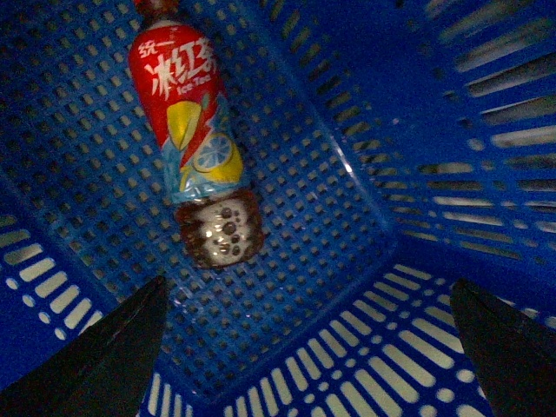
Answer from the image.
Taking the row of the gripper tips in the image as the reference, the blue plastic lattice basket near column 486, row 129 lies above it.
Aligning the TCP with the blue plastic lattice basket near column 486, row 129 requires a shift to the right.
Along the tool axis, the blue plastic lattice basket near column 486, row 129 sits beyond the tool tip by 4 inches.
